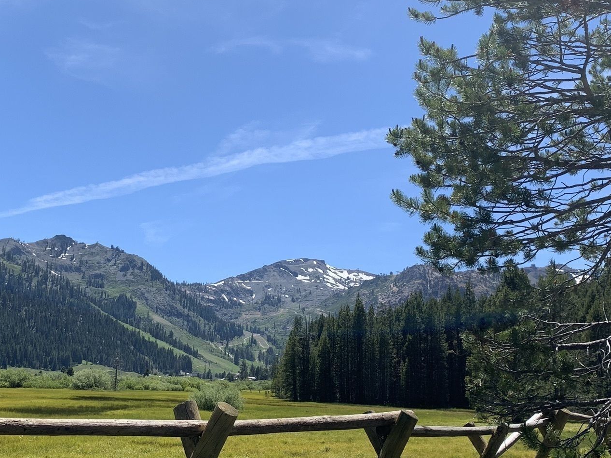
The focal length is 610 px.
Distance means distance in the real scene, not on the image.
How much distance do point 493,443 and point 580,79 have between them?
4570 mm

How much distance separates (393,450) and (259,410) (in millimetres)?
69578

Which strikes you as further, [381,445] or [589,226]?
[589,226]

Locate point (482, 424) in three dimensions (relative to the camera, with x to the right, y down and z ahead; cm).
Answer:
(246, 279, 895)

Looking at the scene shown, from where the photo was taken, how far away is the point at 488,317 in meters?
8.79

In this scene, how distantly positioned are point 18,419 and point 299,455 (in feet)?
75.6

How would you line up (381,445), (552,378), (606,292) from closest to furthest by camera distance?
(381,445) < (552,378) < (606,292)

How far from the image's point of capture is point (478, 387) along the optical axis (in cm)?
760

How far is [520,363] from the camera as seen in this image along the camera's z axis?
7719mm

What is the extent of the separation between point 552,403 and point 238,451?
22.1 metres

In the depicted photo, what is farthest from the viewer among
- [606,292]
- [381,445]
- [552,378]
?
[606,292]

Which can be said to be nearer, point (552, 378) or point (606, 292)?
point (552, 378)

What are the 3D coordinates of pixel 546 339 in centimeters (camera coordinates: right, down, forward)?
(290, 135, 781)

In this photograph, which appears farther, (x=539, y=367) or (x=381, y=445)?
(x=539, y=367)

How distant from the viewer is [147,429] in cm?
431

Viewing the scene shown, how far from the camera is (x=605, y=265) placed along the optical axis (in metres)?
8.48

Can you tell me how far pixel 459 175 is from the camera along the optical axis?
26.2 ft

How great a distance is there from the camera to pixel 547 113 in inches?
304

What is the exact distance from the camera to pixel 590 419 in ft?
24.6

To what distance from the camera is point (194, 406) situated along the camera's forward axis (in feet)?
16.2

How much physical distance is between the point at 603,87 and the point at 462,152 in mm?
1743

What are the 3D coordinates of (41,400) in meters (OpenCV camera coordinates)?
(-33.02, 21.52, 72.12)

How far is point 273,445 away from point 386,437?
26.6 m
